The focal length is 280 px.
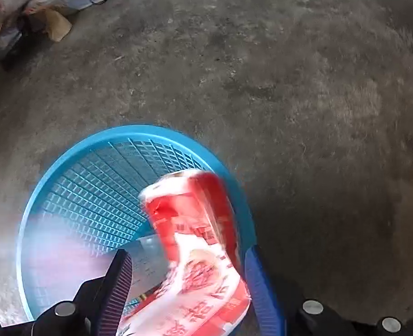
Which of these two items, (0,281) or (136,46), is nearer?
(0,281)

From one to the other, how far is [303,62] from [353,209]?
0.298m

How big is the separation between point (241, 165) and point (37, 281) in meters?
0.345

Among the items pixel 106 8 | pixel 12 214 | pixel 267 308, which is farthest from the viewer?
pixel 106 8

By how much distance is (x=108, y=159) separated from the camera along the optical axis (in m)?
0.292

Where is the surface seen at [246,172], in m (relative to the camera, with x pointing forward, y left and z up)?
(0.451, -0.065, -0.007)

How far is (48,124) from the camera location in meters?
0.610

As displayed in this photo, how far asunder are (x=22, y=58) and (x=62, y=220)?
2.694ft

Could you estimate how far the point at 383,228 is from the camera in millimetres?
369

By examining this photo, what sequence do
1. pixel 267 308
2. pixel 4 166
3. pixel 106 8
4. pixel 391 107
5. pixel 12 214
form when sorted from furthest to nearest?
1. pixel 106 8
2. pixel 4 166
3. pixel 12 214
4. pixel 391 107
5. pixel 267 308

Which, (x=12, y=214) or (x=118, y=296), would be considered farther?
(x=12, y=214)

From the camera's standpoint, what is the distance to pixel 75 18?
78.4 cm

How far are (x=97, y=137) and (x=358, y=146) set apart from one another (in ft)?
1.310

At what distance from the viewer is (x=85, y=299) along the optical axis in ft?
0.257

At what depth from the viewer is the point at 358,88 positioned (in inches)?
18.21

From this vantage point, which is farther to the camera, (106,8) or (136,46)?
(106,8)

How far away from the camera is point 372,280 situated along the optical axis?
1.130ft

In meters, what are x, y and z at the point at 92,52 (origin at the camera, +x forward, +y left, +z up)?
(0.672, 0.302, 0.319)

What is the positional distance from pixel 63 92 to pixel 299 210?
617 mm

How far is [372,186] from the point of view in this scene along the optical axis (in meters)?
0.396

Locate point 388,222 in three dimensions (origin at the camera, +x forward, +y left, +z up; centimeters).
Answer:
(36.9, -28.9, -8.0)

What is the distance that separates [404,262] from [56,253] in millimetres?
496

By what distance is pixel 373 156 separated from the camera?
412 mm
